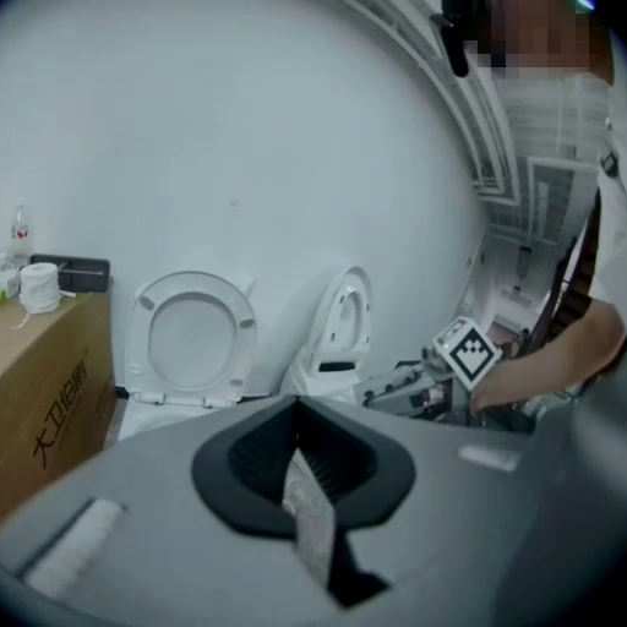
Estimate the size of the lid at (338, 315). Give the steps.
Real size ≈ 51.2 cm
Opposite edges: (336, 370), (341, 271)
Size in pixels = √((341 - 336)² + (370 - 271)²) = 99 px
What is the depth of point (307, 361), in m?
0.85
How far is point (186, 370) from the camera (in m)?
0.49
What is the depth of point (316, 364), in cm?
82.7
